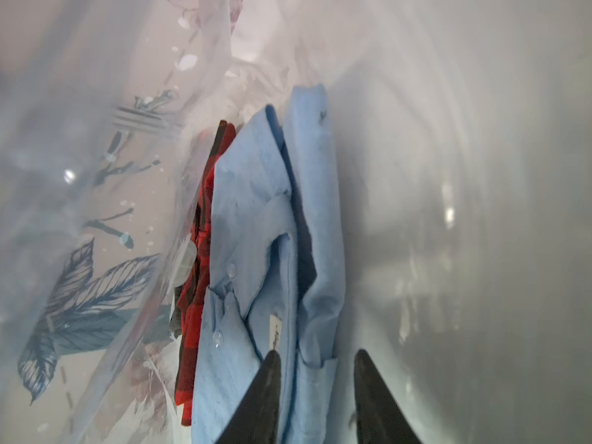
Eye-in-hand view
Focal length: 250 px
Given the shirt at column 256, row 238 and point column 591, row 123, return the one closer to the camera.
point column 591, row 123

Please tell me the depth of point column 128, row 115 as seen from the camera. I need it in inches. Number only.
26.8

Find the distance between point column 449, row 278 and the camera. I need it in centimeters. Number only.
8.3

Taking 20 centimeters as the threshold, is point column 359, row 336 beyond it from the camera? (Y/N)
N.

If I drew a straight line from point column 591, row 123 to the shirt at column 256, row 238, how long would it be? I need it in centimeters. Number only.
13.9

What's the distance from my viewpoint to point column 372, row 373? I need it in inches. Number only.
3.1

